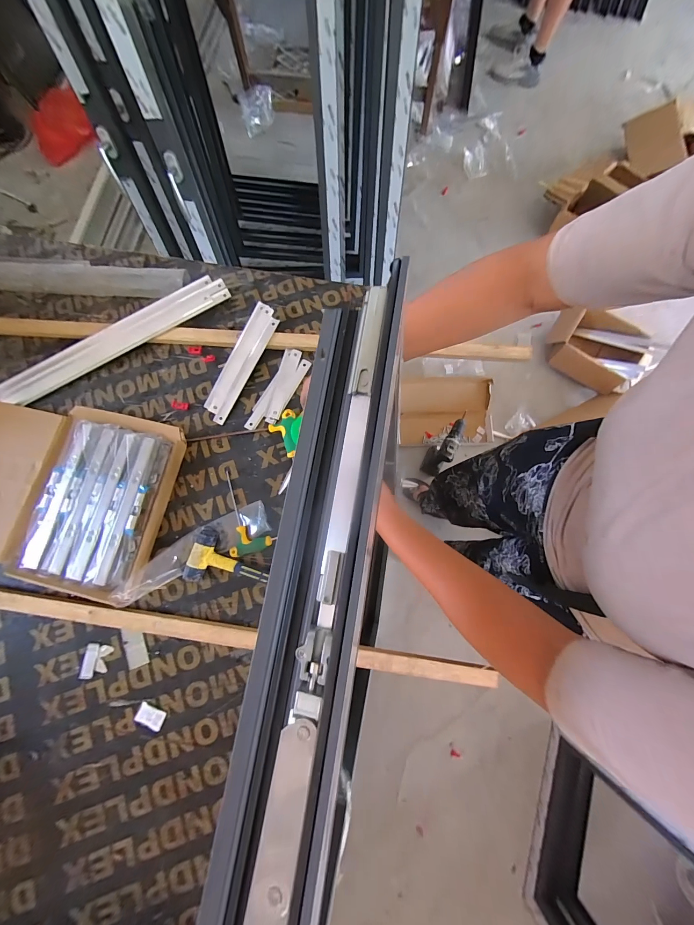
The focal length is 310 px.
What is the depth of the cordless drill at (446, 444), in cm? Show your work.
Edge pixels: (466, 423), (420, 470)
Actual span ≈ 26.4 cm
Span in pixels = sqrt((466 - 420)^2 + (470 - 423)^2) = 66 px
Distance from the camera = focal length * actual span / span in pixels = 310 * 26.4 / 66 = 124.0 cm
